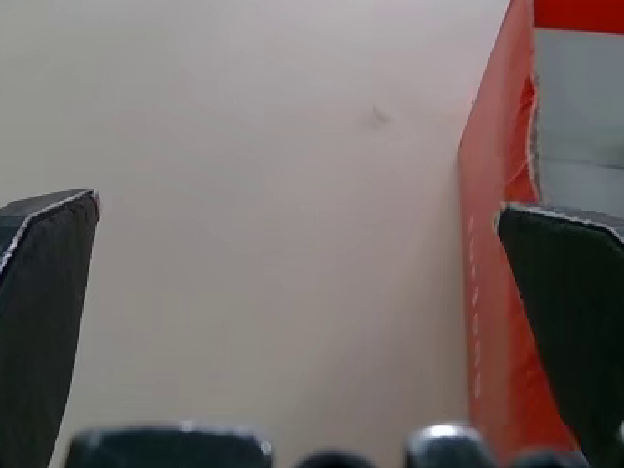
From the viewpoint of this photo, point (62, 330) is 83 mm away.
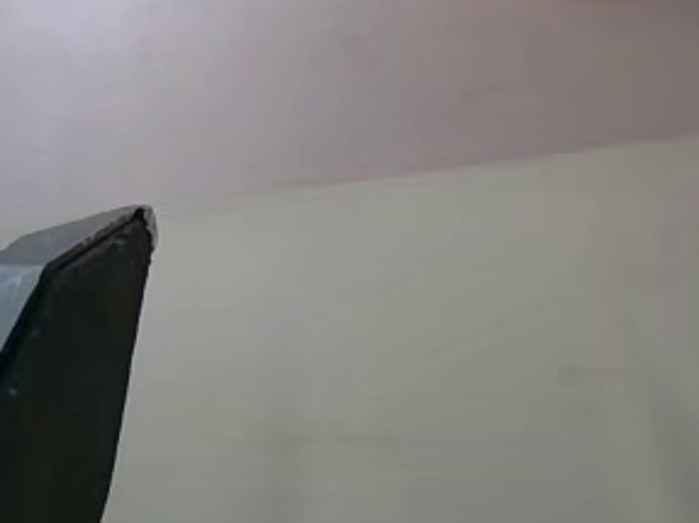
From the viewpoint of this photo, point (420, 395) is 185 mm away.
